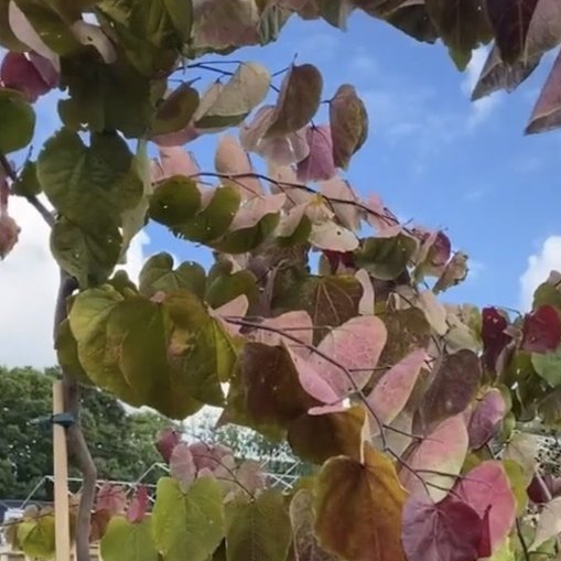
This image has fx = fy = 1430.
Question: farther from camera: the burgundy leaf @ (439, 546) or the bamboo stake @ (62, 543)?
Answer: The bamboo stake.

Question: Tell me if the green leaf @ (89, 179) is nearer to the camera than 2 meters. Return a boolean.
Answer: True

Question: Estimate how far from the lens point (532, 9) is.
Answer: Approximately 1.06 meters.

Question: Pick the nearer of point (198, 554) and point (353, 448).
Answer: Point (353, 448).

Question: how far is the green leaf @ (89, 179) from the burgundy leaf @ (439, 546) in real life
Answer: Approximately 0.46 meters.

Question: Straight-line distance, the bamboo stake @ (62, 543) to point (532, 9)?
Answer: Approximately 0.82 meters.

